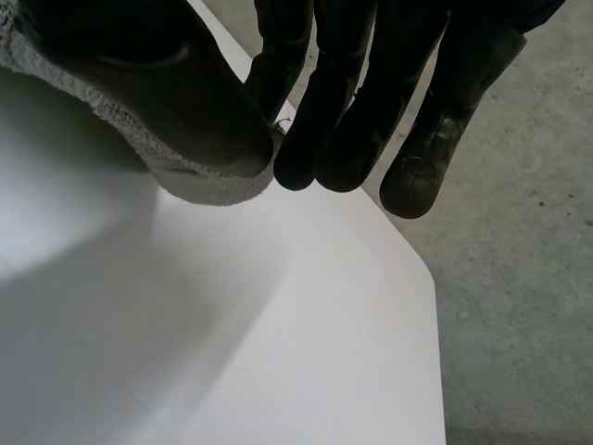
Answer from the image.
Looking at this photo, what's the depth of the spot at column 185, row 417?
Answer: 177 mm
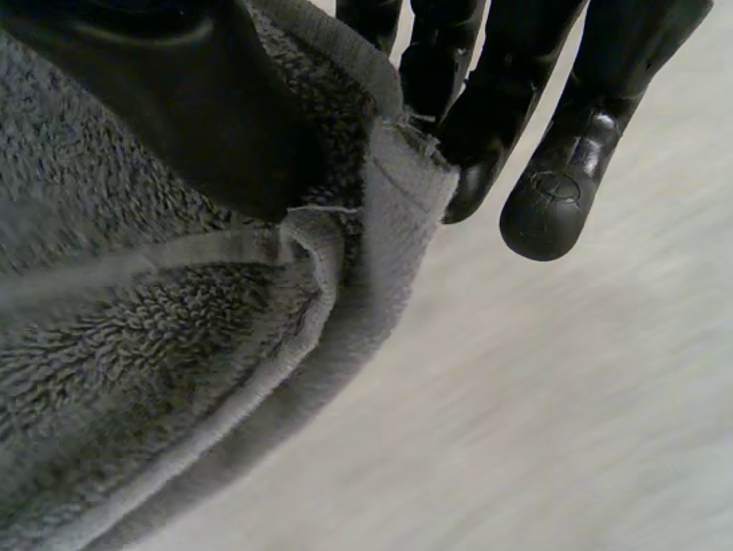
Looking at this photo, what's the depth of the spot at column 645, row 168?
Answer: 484 mm
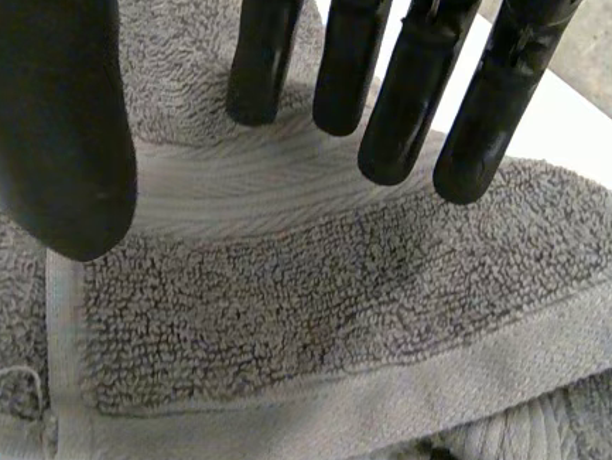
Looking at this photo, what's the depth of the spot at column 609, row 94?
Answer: 648 mm
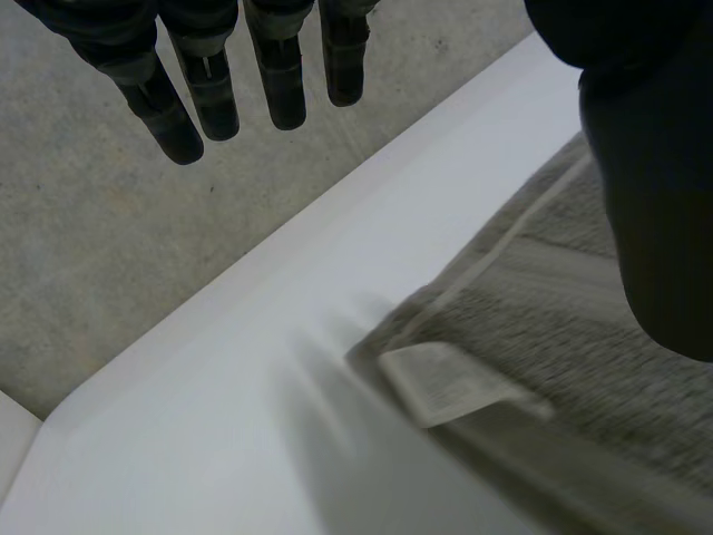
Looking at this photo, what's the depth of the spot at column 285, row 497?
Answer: 220 mm
